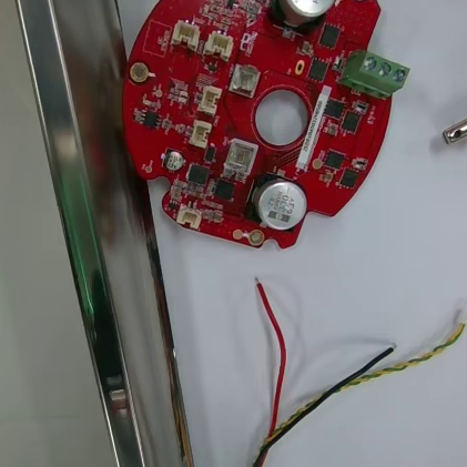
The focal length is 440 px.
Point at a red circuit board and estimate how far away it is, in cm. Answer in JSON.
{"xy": [164, 111], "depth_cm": 14.7}
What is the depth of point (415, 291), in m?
0.167
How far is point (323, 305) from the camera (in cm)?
17.2
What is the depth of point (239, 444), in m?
0.192
